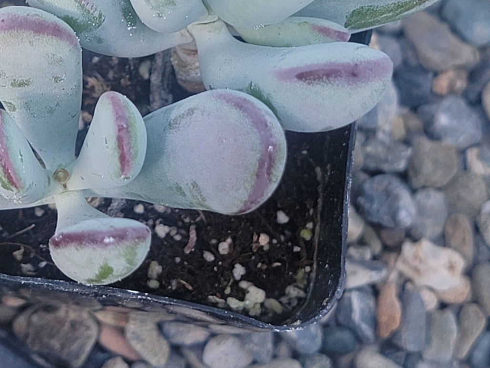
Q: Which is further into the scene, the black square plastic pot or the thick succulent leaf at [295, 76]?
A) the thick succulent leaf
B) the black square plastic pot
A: B
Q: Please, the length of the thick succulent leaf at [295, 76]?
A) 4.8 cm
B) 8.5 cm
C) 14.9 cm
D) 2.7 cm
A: D
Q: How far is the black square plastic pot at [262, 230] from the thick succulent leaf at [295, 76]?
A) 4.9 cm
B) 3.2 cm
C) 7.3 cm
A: A
